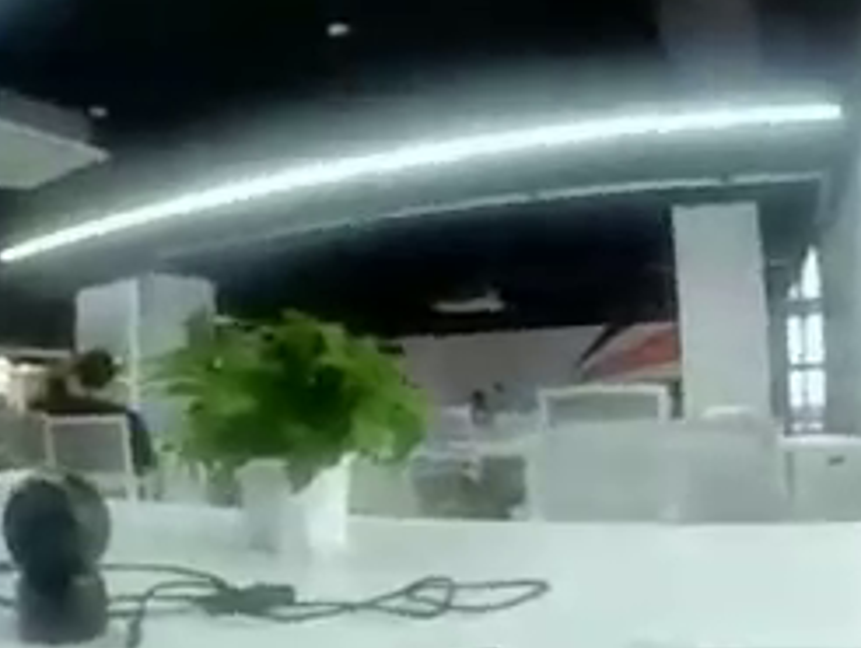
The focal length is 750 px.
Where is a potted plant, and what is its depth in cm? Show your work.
Position in the image: (295, 397)
Endpoints: (224, 472), (377, 344)
Apparent size = √((377 − 224)² + (472 − 344)²) = 199 px
True size ≈ 24.8 cm
Distance from the camera = focal length × true size ÷ apparent size = 750 × 24.8 ÷ 199 = 93.5 cm
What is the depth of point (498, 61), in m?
3.110
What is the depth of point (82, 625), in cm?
54.1
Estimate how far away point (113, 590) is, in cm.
72.2
